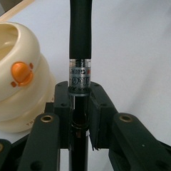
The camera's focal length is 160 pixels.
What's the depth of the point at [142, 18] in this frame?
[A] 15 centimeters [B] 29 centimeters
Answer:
B
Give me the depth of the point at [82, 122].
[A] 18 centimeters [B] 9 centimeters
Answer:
B
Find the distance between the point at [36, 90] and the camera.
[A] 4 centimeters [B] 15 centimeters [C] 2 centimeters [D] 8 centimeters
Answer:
B
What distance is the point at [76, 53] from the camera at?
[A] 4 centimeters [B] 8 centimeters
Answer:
B
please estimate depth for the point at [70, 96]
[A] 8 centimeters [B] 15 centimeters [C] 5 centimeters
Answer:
A
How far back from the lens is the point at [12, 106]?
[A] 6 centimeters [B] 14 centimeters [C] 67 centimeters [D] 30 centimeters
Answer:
B
